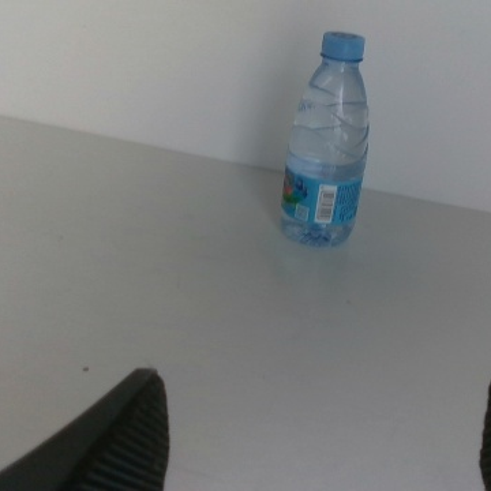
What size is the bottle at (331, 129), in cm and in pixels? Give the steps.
Actual size ≈ 16.8 cm
Edge pixels: (311, 244), (348, 34)
Size in pixels = √((348 − 311)² + (244 − 34)²) = 213 px
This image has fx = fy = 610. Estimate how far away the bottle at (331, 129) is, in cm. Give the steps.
Depth = focal length × actual size ÷ size in pixels = 610 × 16.8 ÷ 213 = 48.1 cm
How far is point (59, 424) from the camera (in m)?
0.317
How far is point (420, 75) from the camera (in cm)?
58.3
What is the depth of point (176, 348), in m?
0.384
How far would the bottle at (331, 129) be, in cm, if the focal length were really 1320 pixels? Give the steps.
Depth = focal length × actual size ÷ size in pixels = 1320 × 16.8 ÷ 213 = 104.1 cm
